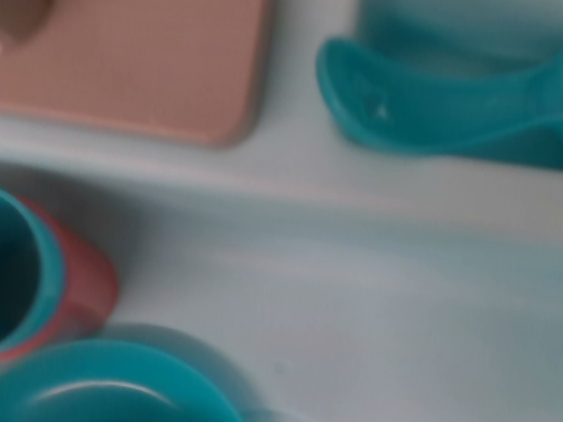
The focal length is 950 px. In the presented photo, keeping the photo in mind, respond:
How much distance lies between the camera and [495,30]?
0.242 meters

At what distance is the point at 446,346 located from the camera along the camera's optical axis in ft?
0.904

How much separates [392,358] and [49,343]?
0.097 metres

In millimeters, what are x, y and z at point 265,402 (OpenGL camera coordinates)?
(-5, -57, -281)

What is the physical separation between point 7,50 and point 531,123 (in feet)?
0.394

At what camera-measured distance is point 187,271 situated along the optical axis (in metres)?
0.287

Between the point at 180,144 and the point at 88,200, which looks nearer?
the point at 180,144

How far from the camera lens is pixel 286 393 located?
280 mm

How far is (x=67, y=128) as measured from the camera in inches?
8.88

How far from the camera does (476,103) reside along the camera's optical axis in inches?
8.99

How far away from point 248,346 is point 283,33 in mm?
102

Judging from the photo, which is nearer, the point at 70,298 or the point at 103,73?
the point at 103,73

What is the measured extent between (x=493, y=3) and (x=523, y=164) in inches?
1.55

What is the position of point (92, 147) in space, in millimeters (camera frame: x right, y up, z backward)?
(-45, 15, -228)

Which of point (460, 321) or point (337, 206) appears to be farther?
point (460, 321)

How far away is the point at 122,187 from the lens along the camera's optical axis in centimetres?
24.4

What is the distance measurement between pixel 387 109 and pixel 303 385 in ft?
0.320

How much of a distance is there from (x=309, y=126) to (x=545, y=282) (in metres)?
0.089

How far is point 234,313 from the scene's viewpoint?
0.284 metres

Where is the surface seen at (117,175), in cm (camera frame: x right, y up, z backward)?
(-3.9, 0.9, -23.2)

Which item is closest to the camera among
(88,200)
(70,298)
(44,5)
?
(44,5)

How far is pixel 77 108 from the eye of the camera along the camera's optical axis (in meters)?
0.216

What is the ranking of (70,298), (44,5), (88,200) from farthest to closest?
1. (88,200)
2. (70,298)
3. (44,5)
